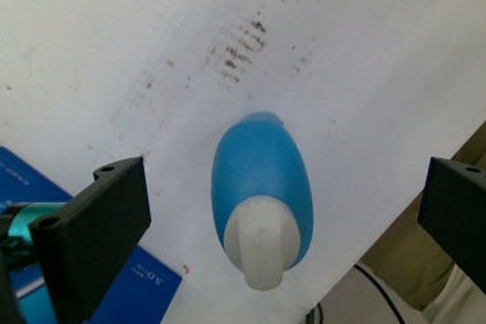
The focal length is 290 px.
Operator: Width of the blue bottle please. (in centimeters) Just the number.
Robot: 4.9
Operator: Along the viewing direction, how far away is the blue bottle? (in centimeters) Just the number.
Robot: 12.2
